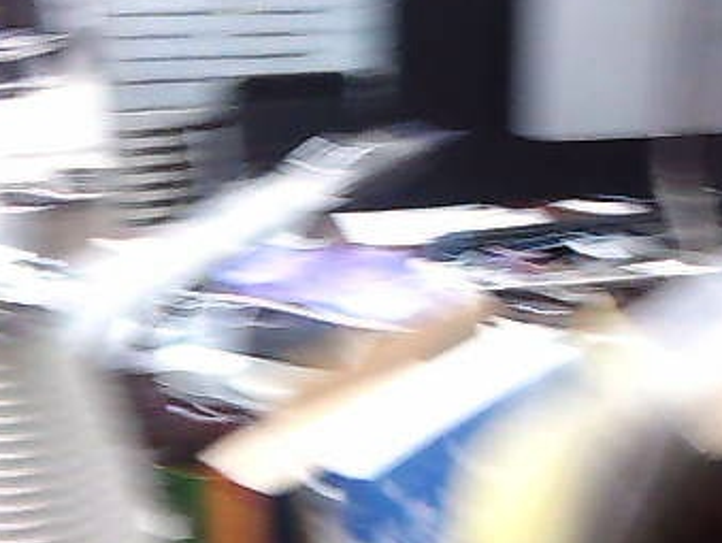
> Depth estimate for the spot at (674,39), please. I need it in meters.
Roughly 1.11 meters from the viewpoint.
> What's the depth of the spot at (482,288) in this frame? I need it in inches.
Around 46 inches.
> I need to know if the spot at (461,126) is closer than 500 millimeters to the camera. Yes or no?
No
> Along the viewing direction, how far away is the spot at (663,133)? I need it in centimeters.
It's roughly 114 centimeters from the lens.
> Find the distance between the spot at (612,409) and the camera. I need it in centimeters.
Its depth is about 25 centimeters.
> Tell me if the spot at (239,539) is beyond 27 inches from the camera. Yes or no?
No
